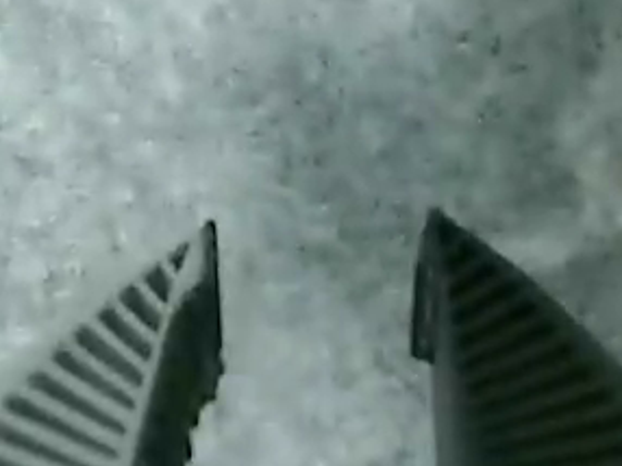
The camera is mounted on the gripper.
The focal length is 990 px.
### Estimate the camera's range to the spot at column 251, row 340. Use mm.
145 millimeters

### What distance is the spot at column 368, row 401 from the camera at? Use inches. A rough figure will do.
6 inches

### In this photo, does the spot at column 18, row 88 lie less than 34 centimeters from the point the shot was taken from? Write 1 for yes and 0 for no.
1

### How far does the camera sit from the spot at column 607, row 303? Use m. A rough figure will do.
0.14 meters

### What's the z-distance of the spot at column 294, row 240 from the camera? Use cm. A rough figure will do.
14 centimeters

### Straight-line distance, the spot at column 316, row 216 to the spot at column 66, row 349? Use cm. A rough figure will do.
5 centimeters

